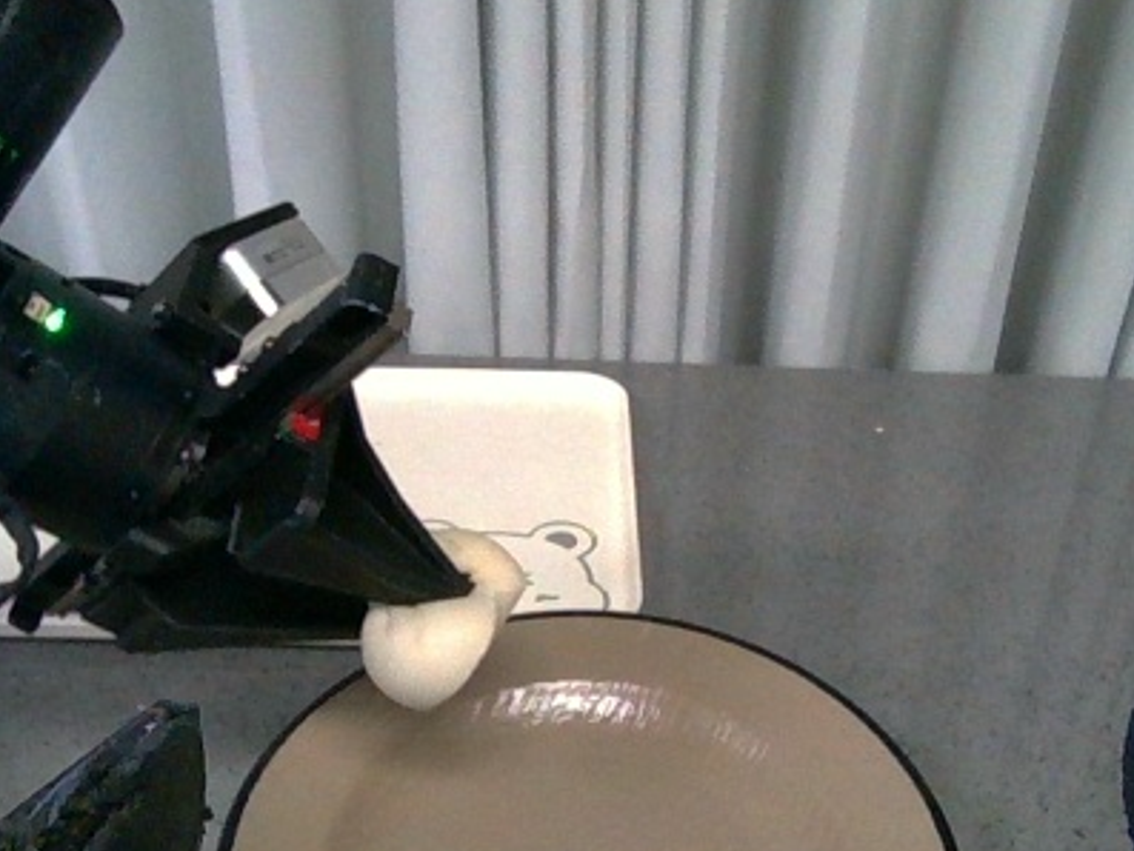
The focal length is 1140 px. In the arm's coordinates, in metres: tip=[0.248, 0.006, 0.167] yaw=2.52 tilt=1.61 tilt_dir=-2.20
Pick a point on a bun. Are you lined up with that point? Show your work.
Bun: pixel (427, 643)
Spot straight below the gripper: below the picture
Offset right in the picture: about -0.048 m
Offset up in the picture: about 0.207 m
Picture right, in the arm's axes = (cos(yaw), sin(yaw)) = (cos(2.52), sin(2.52)) = (-0.813, 0.582)
Picture up, in the arm's axes = (-sin(yaw), cos(yaw)) = (-0.582, -0.813)
Move = offset right * picture right + offset up * picture up = -0.048 * (-0.813, 0.582) + 0.207 * (-0.582, -0.813) = (-0.081, -0.196) m
Goal = tip + move = (0.248, 0.006) + (-0.081, -0.196) = (0.167, -0.190) m
Distance to move = sqrt((-0.081)^2 + (-0.196)^2) = 0.212 m
Lined up (within 0.02 m)? 0.212 >= 0.02, so no
